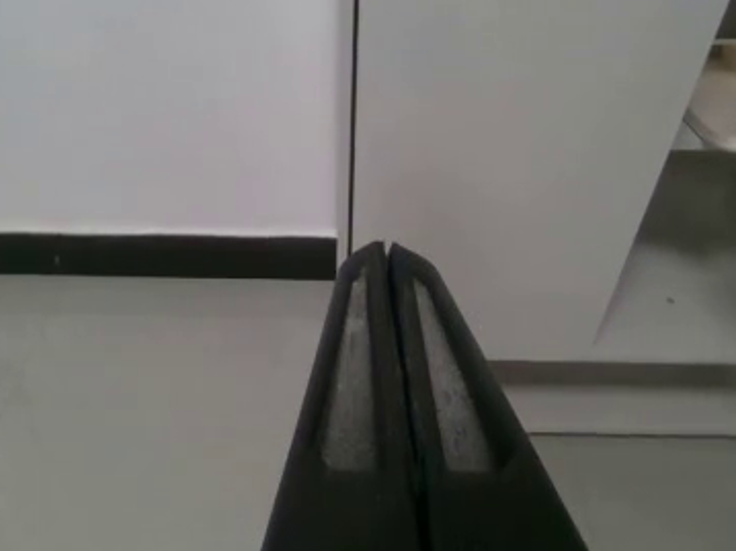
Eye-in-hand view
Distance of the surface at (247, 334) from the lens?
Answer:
approximately 85.3 cm
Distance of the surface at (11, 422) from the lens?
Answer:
approximately 74.2 cm
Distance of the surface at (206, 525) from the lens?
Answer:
approximately 67.0 cm
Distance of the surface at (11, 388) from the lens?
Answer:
approximately 77.5 cm
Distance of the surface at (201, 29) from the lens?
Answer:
approximately 70.3 cm
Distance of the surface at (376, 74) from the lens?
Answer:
approximately 45.7 cm
